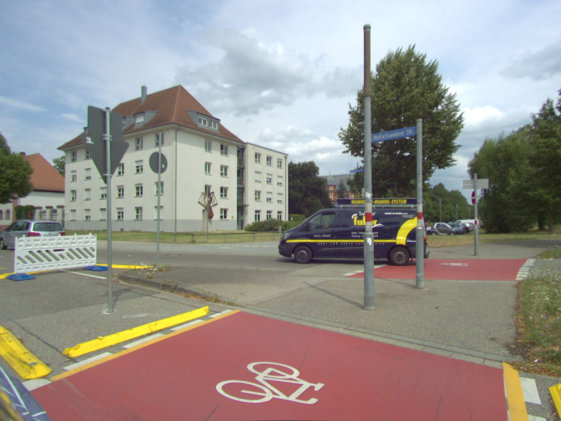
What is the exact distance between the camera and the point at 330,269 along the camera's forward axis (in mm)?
10724

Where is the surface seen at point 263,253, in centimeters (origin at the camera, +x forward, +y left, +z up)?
(1701, 79, -204)

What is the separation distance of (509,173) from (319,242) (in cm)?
3099

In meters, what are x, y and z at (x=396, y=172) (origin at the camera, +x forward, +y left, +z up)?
(22.14, -7.39, 2.38)

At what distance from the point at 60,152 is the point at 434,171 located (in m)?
51.8

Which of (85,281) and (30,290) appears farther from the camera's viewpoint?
(85,281)

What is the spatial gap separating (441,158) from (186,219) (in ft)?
92.9

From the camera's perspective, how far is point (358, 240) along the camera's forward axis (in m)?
11.8

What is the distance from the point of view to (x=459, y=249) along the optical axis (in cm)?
1808

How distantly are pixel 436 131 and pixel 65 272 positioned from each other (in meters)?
19.7

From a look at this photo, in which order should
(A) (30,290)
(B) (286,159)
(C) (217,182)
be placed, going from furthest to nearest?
(B) (286,159) → (C) (217,182) → (A) (30,290)

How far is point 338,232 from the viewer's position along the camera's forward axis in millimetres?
11979

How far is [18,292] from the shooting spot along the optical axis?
7.64 meters

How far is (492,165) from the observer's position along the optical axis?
35198 mm

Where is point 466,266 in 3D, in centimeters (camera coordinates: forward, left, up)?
(1146, -616, -180)

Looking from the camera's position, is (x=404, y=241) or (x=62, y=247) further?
(x=404, y=241)

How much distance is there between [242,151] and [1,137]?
26.8 metres

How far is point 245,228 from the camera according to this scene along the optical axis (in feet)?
161

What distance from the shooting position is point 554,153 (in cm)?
1823

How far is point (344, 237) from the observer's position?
11.9 metres

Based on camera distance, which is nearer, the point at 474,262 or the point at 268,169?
the point at 474,262

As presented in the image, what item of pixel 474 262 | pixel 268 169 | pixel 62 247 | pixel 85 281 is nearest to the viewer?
pixel 85 281

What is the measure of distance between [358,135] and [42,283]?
17.7 m
